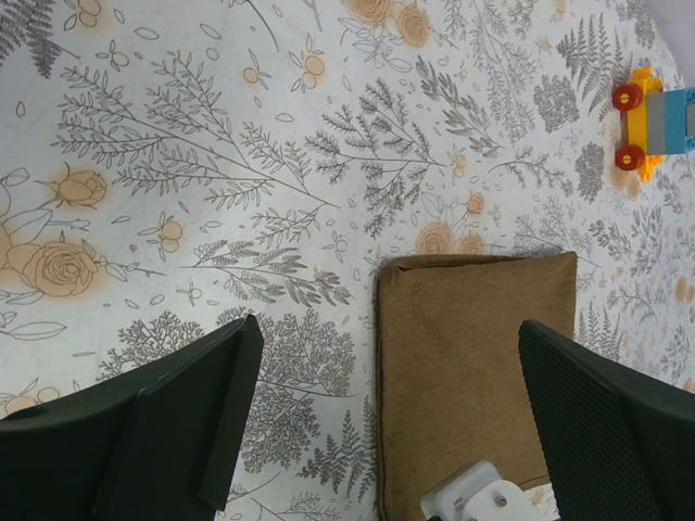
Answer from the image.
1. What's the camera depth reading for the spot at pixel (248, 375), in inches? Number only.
5.5
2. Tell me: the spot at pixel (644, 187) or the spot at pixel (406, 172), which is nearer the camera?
spot at pixel (406, 172)
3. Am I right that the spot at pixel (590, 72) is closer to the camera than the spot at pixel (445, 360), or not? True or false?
false
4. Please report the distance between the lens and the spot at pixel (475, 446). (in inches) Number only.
16.1
